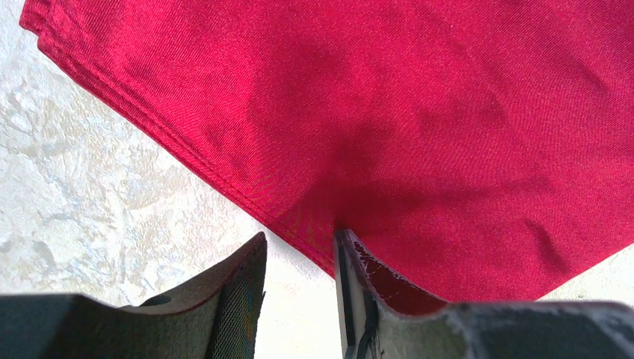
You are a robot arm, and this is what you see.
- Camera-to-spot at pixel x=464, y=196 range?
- Looks like 5.4 inches.
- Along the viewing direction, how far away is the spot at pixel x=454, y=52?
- It's 4.5 inches away.
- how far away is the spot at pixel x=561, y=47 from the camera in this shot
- Its depth is about 4.2 inches.
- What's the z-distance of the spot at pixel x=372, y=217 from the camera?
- I'd estimate 5.8 inches.
